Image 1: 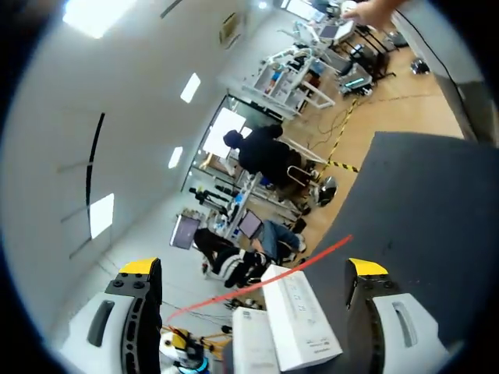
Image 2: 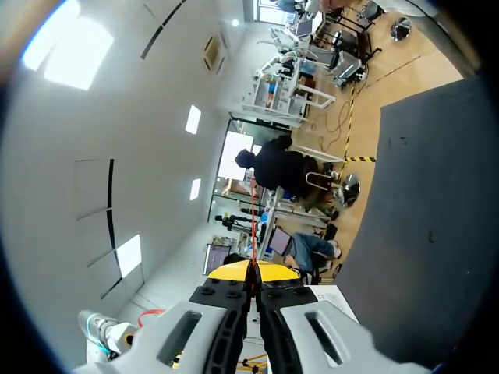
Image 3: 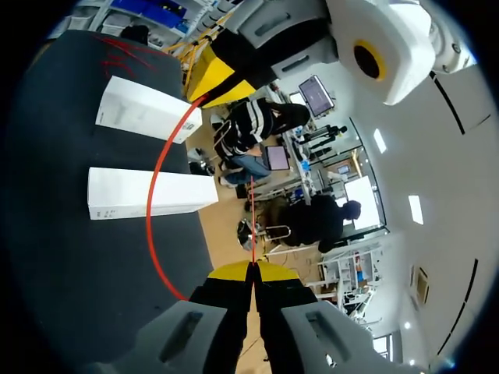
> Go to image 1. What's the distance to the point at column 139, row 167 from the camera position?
roughly 2.62 m
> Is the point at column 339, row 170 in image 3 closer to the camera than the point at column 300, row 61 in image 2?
no
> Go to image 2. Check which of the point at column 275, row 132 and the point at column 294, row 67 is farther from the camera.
the point at column 275, row 132
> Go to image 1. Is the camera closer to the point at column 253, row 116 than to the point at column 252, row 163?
no
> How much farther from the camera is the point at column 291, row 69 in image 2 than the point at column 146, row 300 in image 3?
2.41 m
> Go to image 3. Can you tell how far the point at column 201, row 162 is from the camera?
roughly 1.55 m
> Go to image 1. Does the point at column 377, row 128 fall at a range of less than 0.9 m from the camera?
no
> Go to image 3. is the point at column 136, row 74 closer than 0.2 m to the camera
no
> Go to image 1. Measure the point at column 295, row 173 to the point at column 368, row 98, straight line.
roughly 1.44 m
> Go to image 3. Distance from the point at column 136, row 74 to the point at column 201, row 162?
roughly 1.22 m
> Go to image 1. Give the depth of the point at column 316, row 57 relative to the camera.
roughly 1.63 m
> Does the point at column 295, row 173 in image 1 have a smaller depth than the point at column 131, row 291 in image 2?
yes
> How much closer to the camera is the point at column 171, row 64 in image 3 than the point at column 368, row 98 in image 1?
0.93 m
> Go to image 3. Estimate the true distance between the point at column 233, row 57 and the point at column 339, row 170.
roughly 5.85 m
